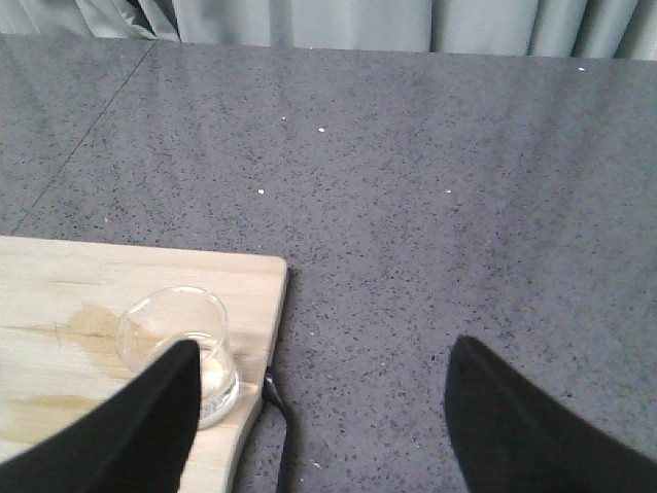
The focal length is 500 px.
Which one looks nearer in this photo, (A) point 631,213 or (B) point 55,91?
(A) point 631,213

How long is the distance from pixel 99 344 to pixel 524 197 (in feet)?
1.07

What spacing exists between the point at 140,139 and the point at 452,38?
36.3 centimetres

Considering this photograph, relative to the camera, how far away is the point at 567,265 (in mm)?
357

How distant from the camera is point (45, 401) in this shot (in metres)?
0.27

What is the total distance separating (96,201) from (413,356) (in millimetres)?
277

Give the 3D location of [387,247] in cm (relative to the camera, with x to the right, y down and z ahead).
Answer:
(4.4, 0.1, 37.0)

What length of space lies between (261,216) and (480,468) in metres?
0.31

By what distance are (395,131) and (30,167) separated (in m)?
0.32

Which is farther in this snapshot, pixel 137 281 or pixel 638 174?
pixel 638 174

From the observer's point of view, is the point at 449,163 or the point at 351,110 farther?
the point at 351,110

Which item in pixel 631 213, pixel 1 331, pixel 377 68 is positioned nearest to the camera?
pixel 1 331

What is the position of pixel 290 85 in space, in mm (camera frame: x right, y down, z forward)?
(-40, -170, 530)

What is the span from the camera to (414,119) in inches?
19.07

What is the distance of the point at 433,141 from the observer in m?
0.46

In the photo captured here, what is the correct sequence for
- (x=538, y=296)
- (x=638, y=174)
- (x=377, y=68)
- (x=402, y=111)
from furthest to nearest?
1. (x=377, y=68)
2. (x=402, y=111)
3. (x=638, y=174)
4. (x=538, y=296)

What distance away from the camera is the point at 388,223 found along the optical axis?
0.39 metres

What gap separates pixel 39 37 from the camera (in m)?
0.61

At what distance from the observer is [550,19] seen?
545 millimetres

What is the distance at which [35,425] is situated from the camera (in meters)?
0.26

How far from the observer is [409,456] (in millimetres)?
268

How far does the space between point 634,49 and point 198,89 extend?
1.603 ft

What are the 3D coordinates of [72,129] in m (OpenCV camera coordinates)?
(-0.240, -0.110, 0.477)
